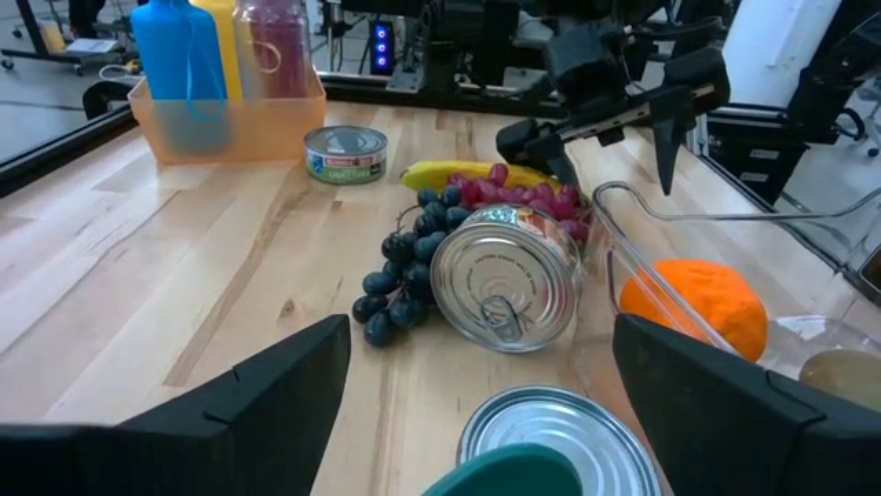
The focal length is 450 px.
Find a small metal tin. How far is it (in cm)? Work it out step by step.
Position in the image: (543, 415)
Edge pixels: (471, 417), (650, 460)
Size in pixels = sqrt((650 - 471)^2 + (460 - 417)^2) = 184 px
True size: about 7.6 cm
Distance from the camera = focal length * true size / size in pixels = 450 * 7.6 / 184 = 18.6 cm
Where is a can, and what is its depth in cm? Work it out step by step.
Position in the image: (344, 146)
Edge pixels: (307, 155), (386, 155)
Size in pixels = 386 - 307 = 79 px
True size: about 7.9 cm
Distance from the camera = focal length * true size / size in pixels = 450 * 7.9 / 79 = 45.0 cm
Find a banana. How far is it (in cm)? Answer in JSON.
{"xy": [427, 174], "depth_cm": 43.4}
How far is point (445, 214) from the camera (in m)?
0.323
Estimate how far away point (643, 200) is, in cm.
48.5
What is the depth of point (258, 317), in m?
0.285
